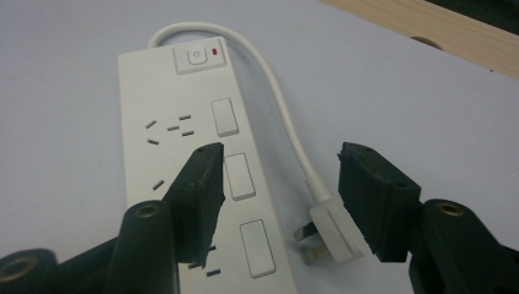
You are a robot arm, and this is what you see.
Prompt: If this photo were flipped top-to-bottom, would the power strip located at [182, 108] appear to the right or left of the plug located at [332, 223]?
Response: left

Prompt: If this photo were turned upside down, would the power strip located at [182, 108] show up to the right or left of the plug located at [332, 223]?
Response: right

